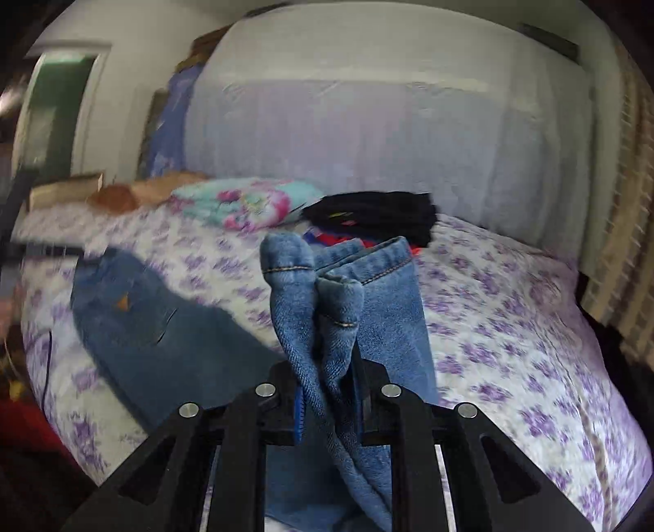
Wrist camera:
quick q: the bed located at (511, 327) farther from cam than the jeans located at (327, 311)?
yes

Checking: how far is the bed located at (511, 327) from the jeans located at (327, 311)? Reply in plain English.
As the crow flies, the bed located at (511, 327) to the jeans located at (327, 311) is 51.5 cm.

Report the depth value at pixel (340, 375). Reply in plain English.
From the viewpoint of this photo, pixel (340, 375) is 8.9 cm away.

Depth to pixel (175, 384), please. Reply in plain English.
The distance between the lens and pixel (175, 384) is 16.8 cm.

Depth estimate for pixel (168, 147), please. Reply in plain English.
Along the camera's viewing axis, pixel (168, 147) is 123.3 cm out.

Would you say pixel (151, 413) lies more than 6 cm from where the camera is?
yes

